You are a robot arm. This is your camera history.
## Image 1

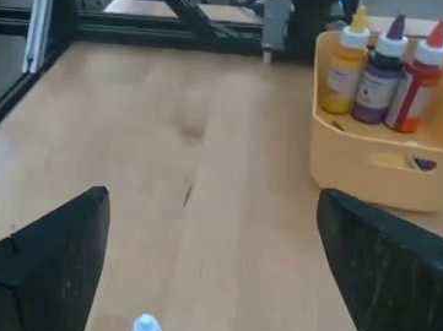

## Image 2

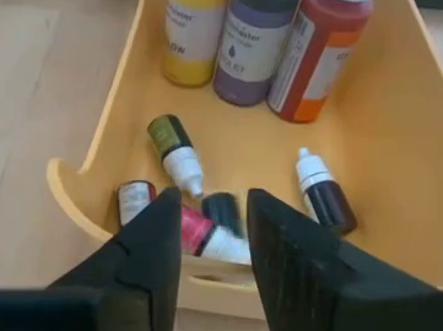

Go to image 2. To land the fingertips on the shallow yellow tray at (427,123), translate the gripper 3.7 in right, 0.2 in up and 2.6 in forward.
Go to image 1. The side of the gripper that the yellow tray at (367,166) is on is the right.
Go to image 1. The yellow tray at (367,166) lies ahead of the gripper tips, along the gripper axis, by 7.5 in.
